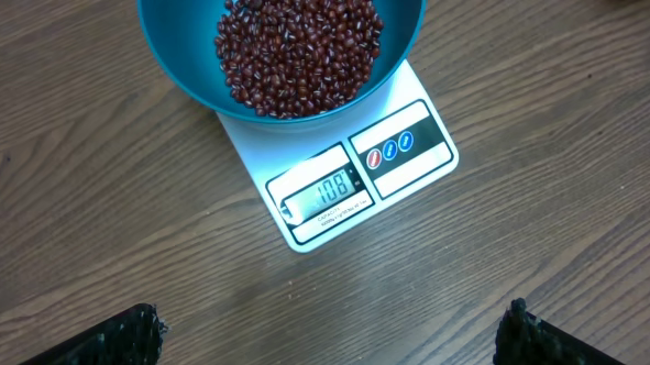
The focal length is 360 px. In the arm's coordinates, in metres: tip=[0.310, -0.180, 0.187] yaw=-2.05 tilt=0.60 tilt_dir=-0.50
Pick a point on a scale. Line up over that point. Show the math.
Scale: pixel (344, 175)
Going straight down, the gripper lands at: (330, 274)
Error right in the picture ≈ 0.010 m
Error up in the picture ≈ 0.076 m
Picture right, in the arm's axes = (cos(yaw), sin(yaw)) = (cos(-2.05), sin(-2.05)) = (-0.461, -0.887)
Picture up, in the arm's axes = (-sin(yaw), cos(yaw)) = (0.887, -0.461)
Move = error right × picture right + error up × picture up = 0.010 × (-0.461, -0.887) + 0.076 × (0.887, -0.461) = (0.063, -0.044) m
Goal = tip + move = (0.310, -0.180) + (0.063, -0.044) = (0.373, -0.224) m
Length of the move = √(0.063² + (-0.044)²) = 0.077 m
Lined up already (within 0.02 m)? 0.077 ≥ 0.02, so no
